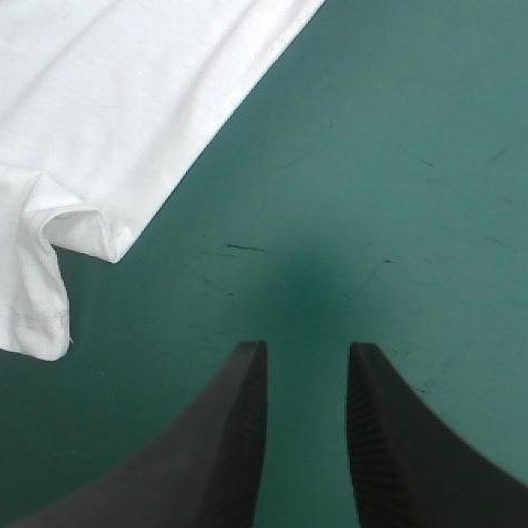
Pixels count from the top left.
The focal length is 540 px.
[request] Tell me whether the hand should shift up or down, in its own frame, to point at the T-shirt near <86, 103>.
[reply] It's up.
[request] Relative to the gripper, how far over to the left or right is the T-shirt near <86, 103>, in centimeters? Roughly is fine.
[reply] From here, 12 cm left.
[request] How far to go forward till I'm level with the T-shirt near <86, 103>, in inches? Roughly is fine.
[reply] 8 in.
